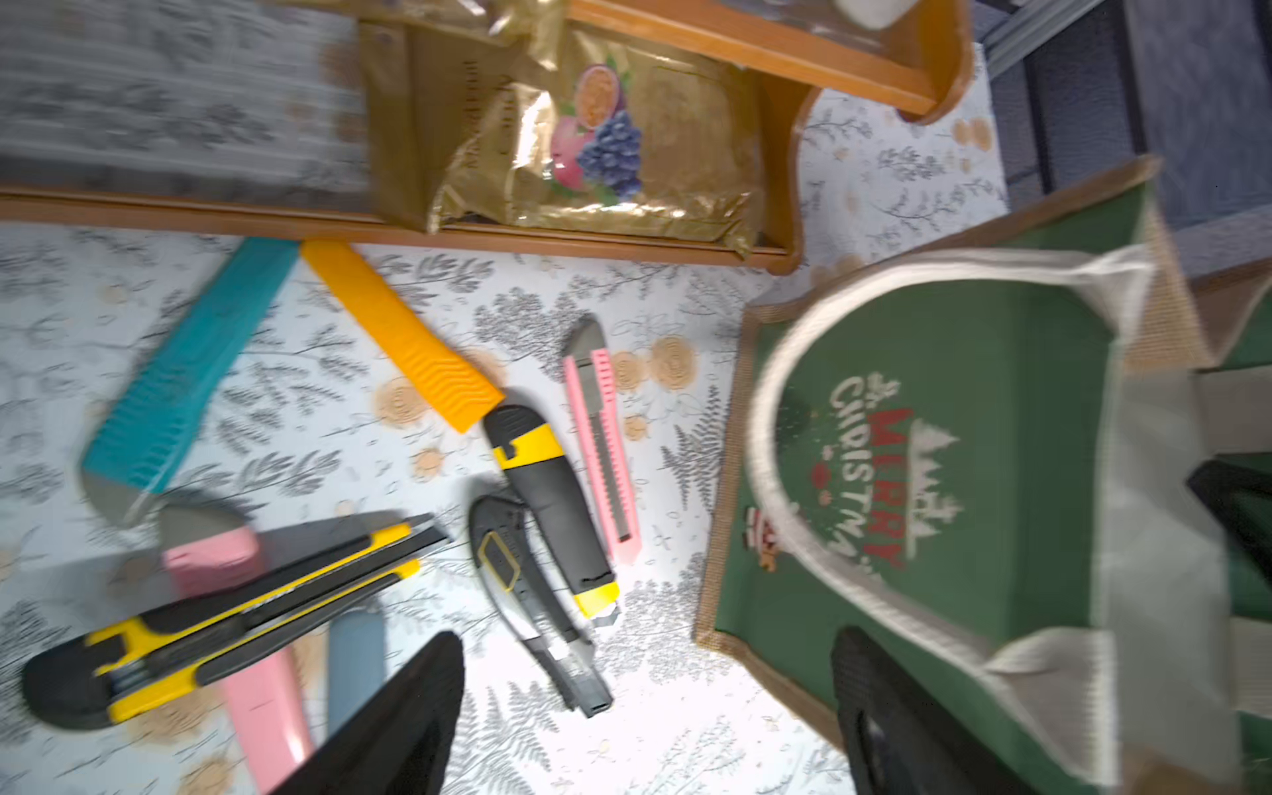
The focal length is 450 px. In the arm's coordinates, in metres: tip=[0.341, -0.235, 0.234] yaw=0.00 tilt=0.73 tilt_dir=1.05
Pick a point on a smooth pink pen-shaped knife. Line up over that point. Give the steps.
Smooth pink pen-shaped knife: pixel (261, 689)
Where the gripper would land: (512, 528)
Gap right in the picture ≈ -0.122 m
Gap up in the picture ≈ -0.073 m
Picture right, in the arm's axes = (cos(yaw), sin(yaw)) = (cos(0.00), sin(0.00)) = (1.000, 0.000)
Picture up, in the arm's axes = (-sin(yaw), cos(yaw)) = (0.000, 1.000)
Move = gap right × picture right + gap up × picture up = -0.122 × (1.000, 0.000) + (-0.073) × (0.000, 1.000) = (-0.122, -0.073) m
New position = tip + move = (0.341, -0.235) + (-0.122, -0.073) = (0.219, -0.308) m
Distance to move = √((-0.122)² + (-0.073)²) = 0.142 m
Lined up already (within 0.02 m)? 0.142 ≥ 0.02, so no
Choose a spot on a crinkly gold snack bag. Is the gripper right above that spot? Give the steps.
Crinkly gold snack bag: pixel (606, 138)
Where the gripper would land: (512, 528)
Gap right in the picture ≈ 0.042 m
Gap up in the picture ≈ 0.229 m
Picture right, in the arm's axes = (cos(yaw), sin(yaw)) = (cos(0.00), sin(0.00)) = (1.000, 0.000)
Picture up, in the arm's axes = (-sin(yaw), cos(yaw)) = (0.000, 1.000)
Move = gap right × picture right + gap up × picture up = 0.042 × (1.000, 0.000) + 0.229 × (0.000, 1.000) = (0.042, 0.229) m
New position = tip + move = (0.341, -0.235) + (0.042, 0.229) = (0.383, -0.006) m
Distance to move = √(0.042² + 0.229²) = 0.233 m
Lined up (within 0.02 m)? 0.233 ≥ 0.02, so no
